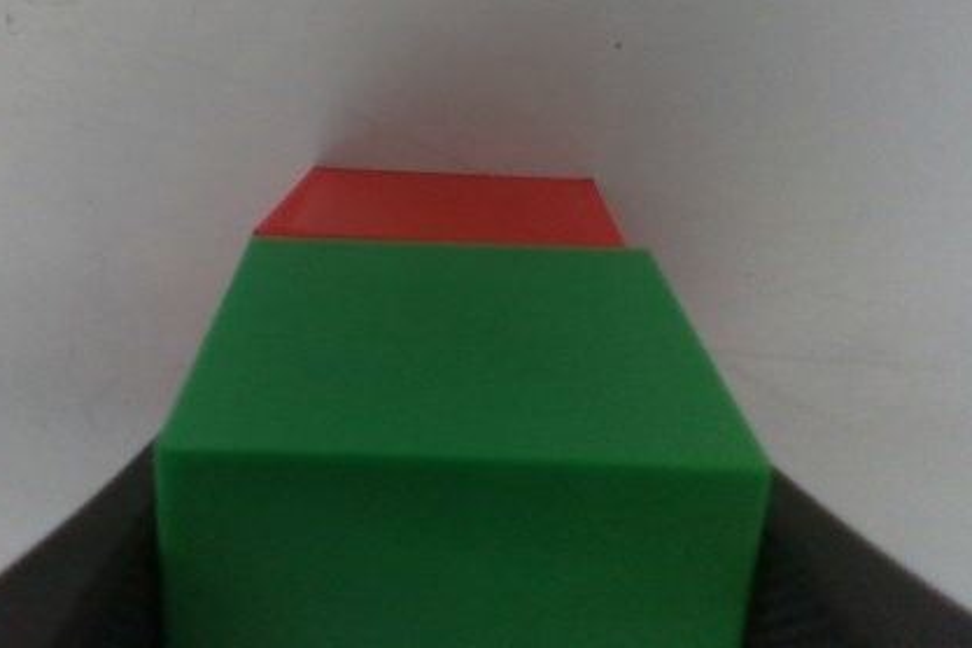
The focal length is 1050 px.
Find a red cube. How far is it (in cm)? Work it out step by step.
Position in the image: (441, 213)
Edges: (281, 201), (610, 212)
Size in pixels = √((610 − 281)² + (212 − 201)²) = 329 px
Actual size ≈ 5.2 cm
Depth = focal length × actual size ÷ size in pixels = 1050 × 5.2 ÷ 329 = 16.6 cm
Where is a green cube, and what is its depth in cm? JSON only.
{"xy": [465, 418], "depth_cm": 9.3}
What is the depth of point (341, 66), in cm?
17.8
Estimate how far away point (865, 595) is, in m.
0.082
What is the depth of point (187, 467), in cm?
9.0
